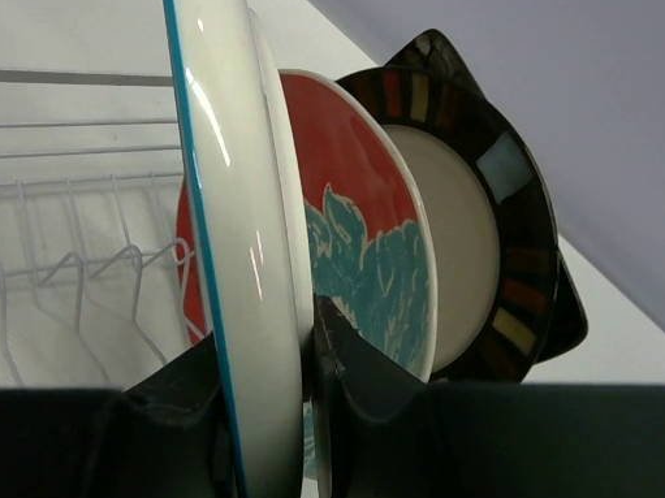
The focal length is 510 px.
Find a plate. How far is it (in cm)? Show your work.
Location: (242, 246)
Opposite edges: (195, 234), (284, 222)
Size in pixels = sqrt((284 - 195)^2 + (234 - 222)^2) = 90 px
Actual size ≈ 1.5 cm
Distance from the camera = focal length * actual size / size in pixels = 510 * 1.5 / 90 = 8.5 cm
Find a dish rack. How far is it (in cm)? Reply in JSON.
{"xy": [37, 181], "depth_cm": 35.7}
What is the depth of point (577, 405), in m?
0.033
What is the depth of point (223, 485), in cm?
7.0
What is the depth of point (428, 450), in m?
0.034
